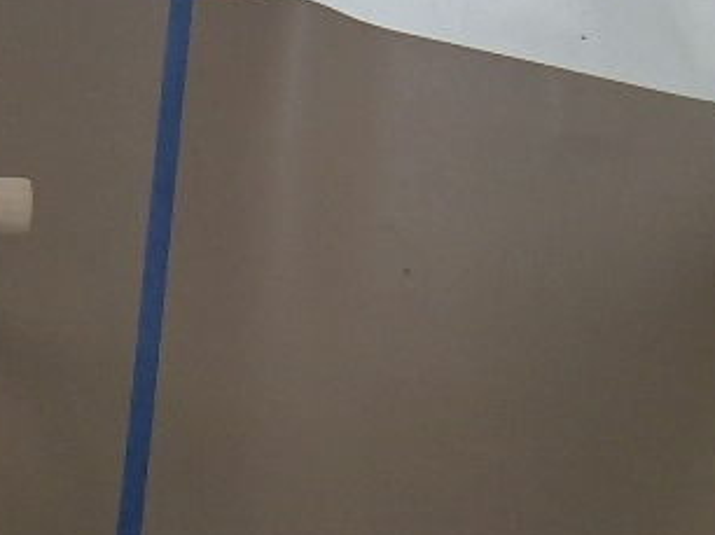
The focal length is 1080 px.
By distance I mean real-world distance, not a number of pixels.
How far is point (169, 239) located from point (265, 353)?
0.211 ft

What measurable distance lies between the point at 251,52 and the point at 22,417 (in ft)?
0.620

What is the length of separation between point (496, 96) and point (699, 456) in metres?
0.205

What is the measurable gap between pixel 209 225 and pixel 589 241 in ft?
0.648

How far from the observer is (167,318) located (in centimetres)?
44.9

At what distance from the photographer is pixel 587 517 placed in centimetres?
52.7

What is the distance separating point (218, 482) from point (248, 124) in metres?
0.156

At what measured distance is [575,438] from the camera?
53.1cm

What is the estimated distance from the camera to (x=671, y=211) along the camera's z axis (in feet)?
1.892

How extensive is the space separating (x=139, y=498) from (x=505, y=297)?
7.85 inches

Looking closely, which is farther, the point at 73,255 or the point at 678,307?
the point at 678,307

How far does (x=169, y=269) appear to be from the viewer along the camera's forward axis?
45.3 centimetres

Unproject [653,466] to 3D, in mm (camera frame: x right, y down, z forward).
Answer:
(143, 97, 549)

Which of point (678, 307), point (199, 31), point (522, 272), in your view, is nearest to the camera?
point (199, 31)

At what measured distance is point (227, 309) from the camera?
462mm

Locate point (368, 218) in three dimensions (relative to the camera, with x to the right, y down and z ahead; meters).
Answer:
(0.004, -0.022, 0.498)

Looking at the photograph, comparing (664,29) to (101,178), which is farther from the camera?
(664,29)

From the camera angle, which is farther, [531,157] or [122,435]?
[531,157]

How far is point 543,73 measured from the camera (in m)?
0.553

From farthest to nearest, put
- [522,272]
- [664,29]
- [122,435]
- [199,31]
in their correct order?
[664,29], [522,272], [199,31], [122,435]

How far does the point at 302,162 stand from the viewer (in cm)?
48.8

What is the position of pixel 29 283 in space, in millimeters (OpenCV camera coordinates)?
(-132, 7, 427)

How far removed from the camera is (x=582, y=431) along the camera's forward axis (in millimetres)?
534
